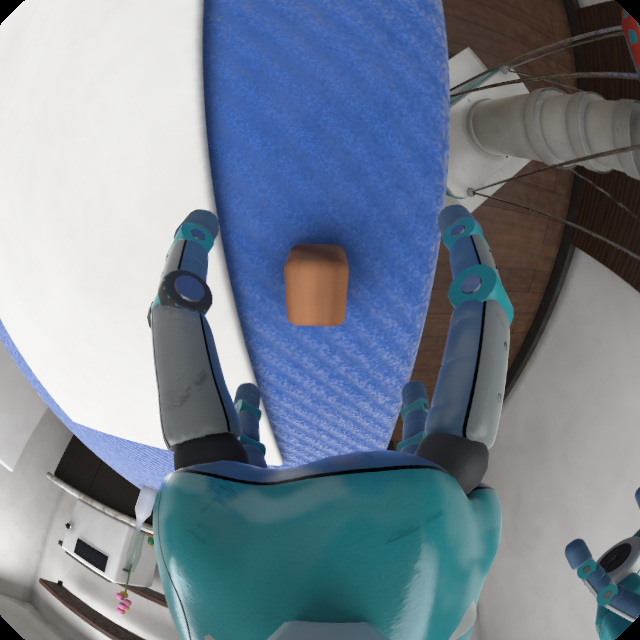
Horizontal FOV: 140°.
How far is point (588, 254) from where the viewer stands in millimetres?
685

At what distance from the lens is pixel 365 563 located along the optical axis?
20 millimetres

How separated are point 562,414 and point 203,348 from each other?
1601 millimetres

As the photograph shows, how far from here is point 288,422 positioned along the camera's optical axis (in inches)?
13.96

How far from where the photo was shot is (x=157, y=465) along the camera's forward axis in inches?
21.35

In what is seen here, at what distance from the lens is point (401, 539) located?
0.072 feet

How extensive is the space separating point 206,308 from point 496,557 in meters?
2.370

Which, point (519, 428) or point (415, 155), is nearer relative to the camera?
point (415, 155)

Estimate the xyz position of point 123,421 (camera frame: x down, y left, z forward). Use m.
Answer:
(0.196, 0.379, 0.380)

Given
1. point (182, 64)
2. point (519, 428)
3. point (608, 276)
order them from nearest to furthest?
point (182, 64) → point (608, 276) → point (519, 428)

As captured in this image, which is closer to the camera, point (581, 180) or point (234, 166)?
point (234, 166)

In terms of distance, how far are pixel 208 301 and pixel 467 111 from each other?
79.6 centimetres

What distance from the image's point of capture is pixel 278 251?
210 mm

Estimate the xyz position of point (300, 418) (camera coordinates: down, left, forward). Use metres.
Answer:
(0.137, 0.027, 0.347)

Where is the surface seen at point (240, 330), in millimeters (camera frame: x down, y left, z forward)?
(10, 78, 248)

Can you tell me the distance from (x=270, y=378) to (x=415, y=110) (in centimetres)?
30.2

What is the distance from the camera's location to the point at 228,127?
0.492ft

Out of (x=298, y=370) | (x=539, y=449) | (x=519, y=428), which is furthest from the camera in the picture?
(x=519, y=428)

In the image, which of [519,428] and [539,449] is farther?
[519,428]

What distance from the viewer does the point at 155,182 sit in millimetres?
158

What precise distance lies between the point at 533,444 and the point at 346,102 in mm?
1794

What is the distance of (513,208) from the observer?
0.813 m

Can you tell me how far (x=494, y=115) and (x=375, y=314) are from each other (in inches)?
22.76
